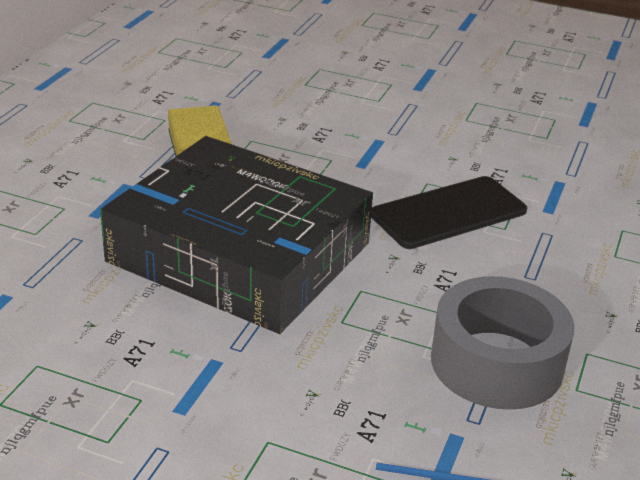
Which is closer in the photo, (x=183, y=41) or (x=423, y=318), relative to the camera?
(x=423, y=318)

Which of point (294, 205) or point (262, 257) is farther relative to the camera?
point (294, 205)

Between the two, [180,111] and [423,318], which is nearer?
[423,318]

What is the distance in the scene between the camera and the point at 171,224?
0.886 metres

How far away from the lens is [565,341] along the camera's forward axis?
79.6 centimetres

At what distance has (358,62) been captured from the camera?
4.274 feet

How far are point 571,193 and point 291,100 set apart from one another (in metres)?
0.346

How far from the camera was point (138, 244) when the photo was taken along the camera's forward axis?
89.8 centimetres

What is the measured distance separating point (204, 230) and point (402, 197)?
0.249 m

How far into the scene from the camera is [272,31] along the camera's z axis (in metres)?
1.370

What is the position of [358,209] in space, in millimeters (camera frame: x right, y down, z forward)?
(34, -27, 925)

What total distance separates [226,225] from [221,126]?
233 millimetres

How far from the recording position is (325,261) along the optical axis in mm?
897

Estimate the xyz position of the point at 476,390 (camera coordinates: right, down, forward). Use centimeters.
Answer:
(12.1, 11.6, 79.7)

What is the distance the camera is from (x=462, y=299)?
834 millimetres

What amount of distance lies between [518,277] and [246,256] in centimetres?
25.9

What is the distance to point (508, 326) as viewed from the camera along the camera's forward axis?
2.851 feet

